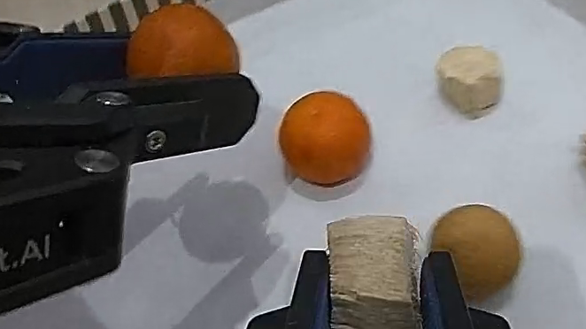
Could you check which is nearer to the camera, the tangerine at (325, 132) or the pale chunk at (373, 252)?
the pale chunk
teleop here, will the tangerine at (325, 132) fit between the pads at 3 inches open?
yes
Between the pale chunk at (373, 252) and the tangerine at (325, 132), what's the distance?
7.0 centimeters
